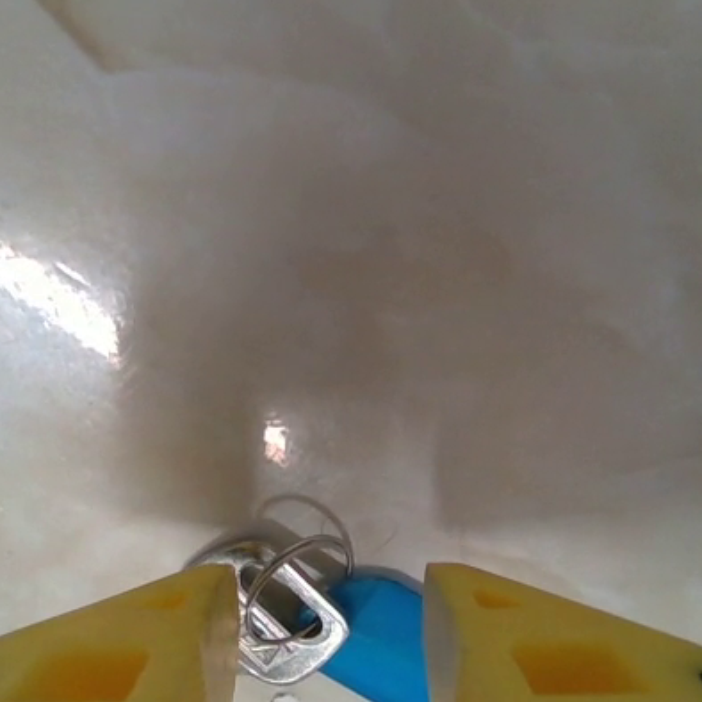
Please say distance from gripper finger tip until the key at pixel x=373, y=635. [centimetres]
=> 1.7 centimeters
